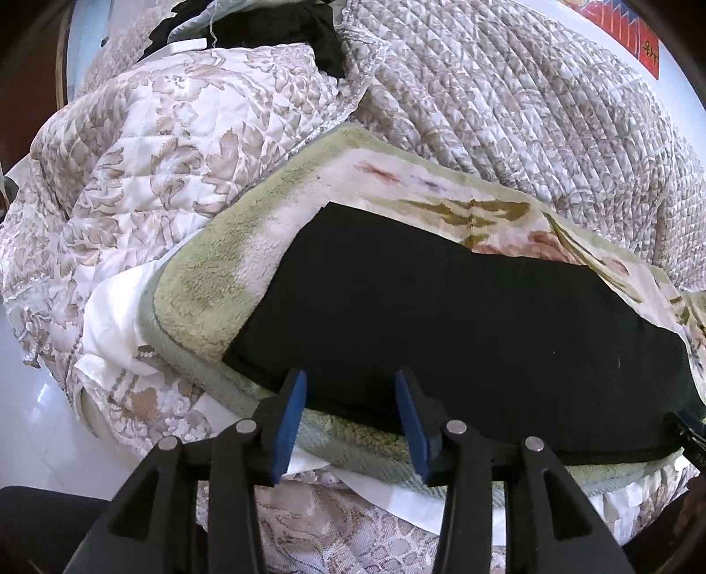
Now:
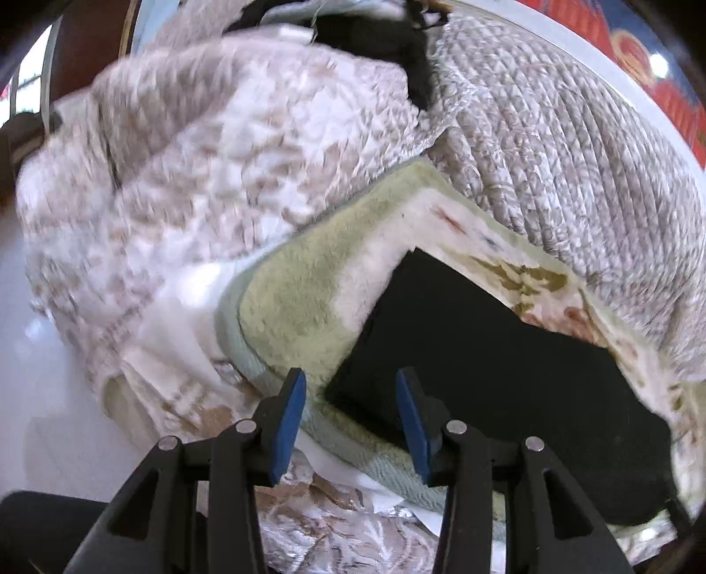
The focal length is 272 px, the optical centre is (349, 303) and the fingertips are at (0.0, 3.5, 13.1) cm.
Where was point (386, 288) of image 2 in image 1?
[290, 245]
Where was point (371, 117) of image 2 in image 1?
[270, 96]
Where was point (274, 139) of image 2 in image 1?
[170, 145]
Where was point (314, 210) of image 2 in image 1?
[224, 196]
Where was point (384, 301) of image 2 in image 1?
[288, 258]
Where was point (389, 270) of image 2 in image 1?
[297, 229]
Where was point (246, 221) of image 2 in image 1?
[164, 224]
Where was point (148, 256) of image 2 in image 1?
[92, 278]
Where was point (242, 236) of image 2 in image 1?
[163, 238]
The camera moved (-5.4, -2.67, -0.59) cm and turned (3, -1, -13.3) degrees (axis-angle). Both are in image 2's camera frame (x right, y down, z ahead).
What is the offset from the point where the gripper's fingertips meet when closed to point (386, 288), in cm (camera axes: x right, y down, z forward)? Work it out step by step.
In image 1: (290, 245)
Lens distortion: small
Corrected for the turn = (290, 245) rotated by (-3, 1, 13.3) degrees = (309, 249)
Disparity in x = 309 − 386 = -77 px
Pixels from centre = 309 − 349 = -40 px
Depth = (focal length × move right − pixels from centre × move ahead) ÷ disparity = (272 × (-5.4) − (-40) × (-0.59)) ÷ (-77) = (-1468.8 − 23.6) ÷ (-77) = -1492.4 ÷ (-77) = 19.4 cm
Right of the camera = (x − centre x) × depth ÷ focal length = (386 − 349) × 19.4 ÷ 272 = 2.6 cm
Down from the camera = (y − centre y) × depth ÷ focal length = (288 − 303) × 19.4 ÷ 272 = -1.1 cm
Offset = (right, down, depth) − fingertips = (2.6, -1.1, 19.4) − (0.0, 3.5, 13.1) = (2.6, -4.6, 6.3) cm
Between the fingers? no
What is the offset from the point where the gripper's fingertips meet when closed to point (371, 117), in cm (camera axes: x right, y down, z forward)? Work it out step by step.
In image 1: (270, 96)
Lens distortion: too large to triangulate
Estimated depth ≈ 24.7 cm
Right of the camera ≈ 2.4 cm
Down from the camera ≈ -20.5 cm
Offset = (right, down, depth) − fingertips = (2.4, -20.5, 24.7) − (0.0, 3.5, 13.1) = (2.4, -24.0, 11.6) cm
Between the fingers? no
